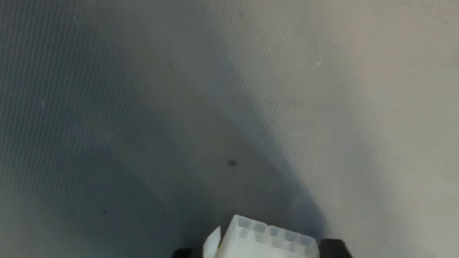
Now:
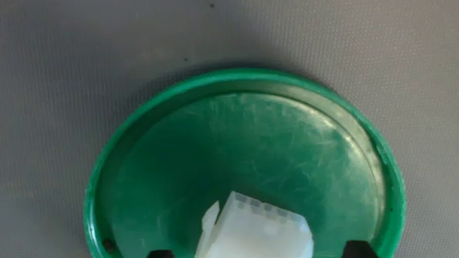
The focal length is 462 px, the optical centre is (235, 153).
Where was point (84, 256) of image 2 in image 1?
out of view
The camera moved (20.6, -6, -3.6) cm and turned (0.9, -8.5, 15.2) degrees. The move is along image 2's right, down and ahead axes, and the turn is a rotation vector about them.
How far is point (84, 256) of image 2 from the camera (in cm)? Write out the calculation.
Same point in image 1: out of view, so can't triangulate
Depth ≈ 13.9 cm
